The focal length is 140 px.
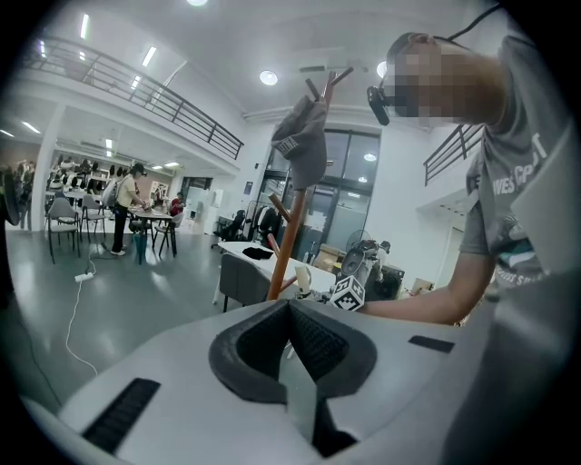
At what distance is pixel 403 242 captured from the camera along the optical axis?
106.69 inches

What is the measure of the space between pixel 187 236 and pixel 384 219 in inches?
210.20

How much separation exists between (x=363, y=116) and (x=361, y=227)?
3.183 m

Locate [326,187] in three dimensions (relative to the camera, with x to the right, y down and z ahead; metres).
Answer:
(1.076, -1.287, 3.635)

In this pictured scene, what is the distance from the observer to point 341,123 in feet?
10.335

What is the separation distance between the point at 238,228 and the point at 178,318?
7.923 ft

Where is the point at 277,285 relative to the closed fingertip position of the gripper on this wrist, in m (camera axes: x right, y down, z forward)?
(-0.035, 0.081, 0.231)

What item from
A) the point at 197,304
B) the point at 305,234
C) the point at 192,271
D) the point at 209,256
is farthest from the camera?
the point at 305,234

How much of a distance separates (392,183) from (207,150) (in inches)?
194.50

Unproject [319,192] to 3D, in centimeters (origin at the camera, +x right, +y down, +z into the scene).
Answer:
(88.1, -114.4, 371.0)

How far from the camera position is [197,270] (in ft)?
6.590

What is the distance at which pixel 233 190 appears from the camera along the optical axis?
173.04 inches

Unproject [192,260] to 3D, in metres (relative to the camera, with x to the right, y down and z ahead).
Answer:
(-1.801, 0.505, 2.290)

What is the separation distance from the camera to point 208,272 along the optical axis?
2060 millimetres

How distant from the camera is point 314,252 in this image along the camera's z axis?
3696mm

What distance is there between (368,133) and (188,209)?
6.954 metres

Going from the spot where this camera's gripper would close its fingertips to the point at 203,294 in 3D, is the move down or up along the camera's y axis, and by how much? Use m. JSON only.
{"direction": "down", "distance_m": 0.726}

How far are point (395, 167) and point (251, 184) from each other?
411.1cm

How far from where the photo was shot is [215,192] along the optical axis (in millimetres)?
4367

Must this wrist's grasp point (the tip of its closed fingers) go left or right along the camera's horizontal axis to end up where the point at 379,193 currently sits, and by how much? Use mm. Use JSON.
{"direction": "right", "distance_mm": 2268}

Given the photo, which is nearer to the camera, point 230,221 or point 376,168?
point 376,168

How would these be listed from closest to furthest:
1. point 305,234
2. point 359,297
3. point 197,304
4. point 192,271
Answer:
point 359,297 < point 197,304 < point 192,271 < point 305,234

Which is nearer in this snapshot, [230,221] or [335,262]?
[335,262]

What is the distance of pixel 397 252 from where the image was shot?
2.762m

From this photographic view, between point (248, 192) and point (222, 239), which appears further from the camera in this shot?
point (248, 192)

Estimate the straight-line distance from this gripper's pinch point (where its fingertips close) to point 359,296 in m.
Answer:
0.302

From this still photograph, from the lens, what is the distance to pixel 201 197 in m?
4.485
